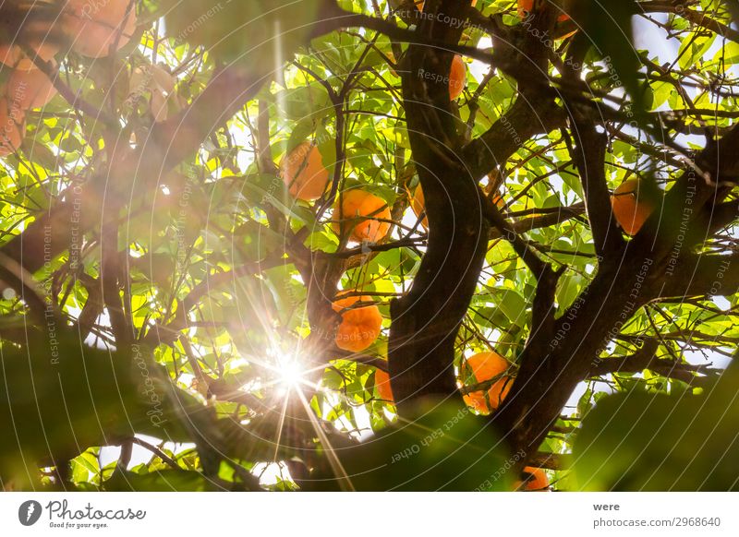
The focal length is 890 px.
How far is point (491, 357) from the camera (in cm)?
111.7
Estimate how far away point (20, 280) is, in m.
0.98
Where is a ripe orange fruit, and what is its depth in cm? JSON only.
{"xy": [488, 373], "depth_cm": 110.3}
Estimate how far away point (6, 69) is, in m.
0.99
